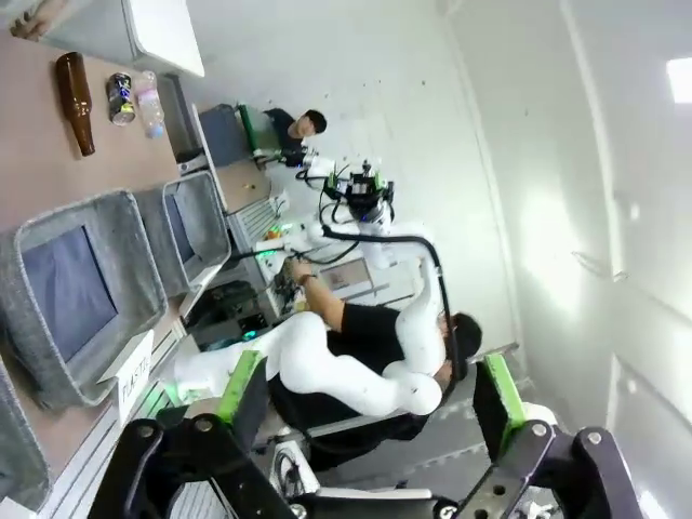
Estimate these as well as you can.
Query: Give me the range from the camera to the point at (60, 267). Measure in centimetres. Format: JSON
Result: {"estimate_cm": 45.6}
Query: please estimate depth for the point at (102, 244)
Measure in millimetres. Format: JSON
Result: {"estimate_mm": 551}
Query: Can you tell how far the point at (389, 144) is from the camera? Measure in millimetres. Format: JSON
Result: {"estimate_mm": 3598}
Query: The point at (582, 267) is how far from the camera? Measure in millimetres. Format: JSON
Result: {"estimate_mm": 2390}
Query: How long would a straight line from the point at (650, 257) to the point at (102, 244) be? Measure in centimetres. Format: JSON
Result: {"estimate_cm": 224.9}
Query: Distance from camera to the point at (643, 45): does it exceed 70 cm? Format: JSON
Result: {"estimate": true}
